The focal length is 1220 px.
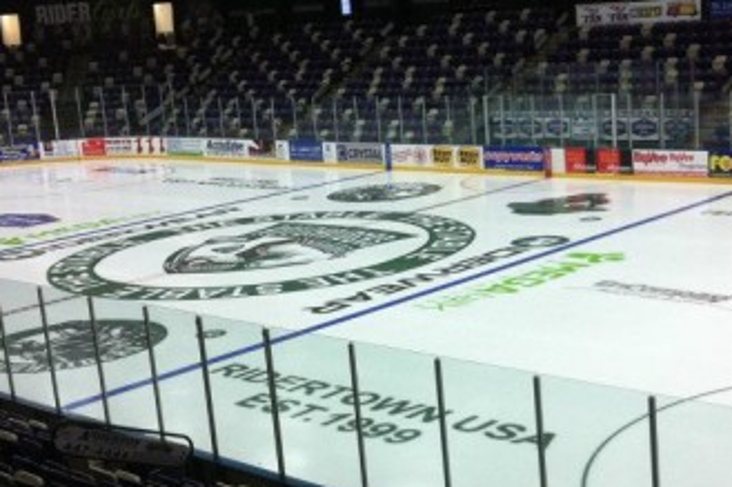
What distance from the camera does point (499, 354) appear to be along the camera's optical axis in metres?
14.3

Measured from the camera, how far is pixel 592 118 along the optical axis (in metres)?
28.2

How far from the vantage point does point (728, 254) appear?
1890 cm

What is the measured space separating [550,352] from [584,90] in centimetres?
1776

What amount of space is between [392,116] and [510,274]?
1464 centimetres

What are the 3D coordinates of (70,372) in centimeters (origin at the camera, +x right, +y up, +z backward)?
(-284, -124, -1182)

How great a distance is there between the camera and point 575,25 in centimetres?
3498

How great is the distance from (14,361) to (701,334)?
25.7 ft

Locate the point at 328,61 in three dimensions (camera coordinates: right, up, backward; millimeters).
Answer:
(-1213, 5876, -39739)

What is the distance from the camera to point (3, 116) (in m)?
41.7

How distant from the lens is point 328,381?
30.8 feet

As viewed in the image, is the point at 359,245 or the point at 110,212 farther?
the point at 110,212

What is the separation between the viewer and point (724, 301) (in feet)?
52.4

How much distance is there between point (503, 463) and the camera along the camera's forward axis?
848 cm

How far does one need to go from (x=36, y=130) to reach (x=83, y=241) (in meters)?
18.9

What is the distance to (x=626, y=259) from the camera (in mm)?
19145

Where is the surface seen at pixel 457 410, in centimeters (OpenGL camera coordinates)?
(65, -119, -868)

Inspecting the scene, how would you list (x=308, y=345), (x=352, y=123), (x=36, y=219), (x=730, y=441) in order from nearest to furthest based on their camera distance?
(x=730, y=441) → (x=308, y=345) → (x=36, y=219) → (x=352, y=123)

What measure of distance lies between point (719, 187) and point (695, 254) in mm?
7113

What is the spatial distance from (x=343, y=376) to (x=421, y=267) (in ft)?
33.7

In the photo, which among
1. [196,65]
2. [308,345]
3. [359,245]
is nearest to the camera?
[308,345]

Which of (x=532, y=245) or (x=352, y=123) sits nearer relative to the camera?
(x=532, y=245)

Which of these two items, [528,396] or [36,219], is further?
[36,219]
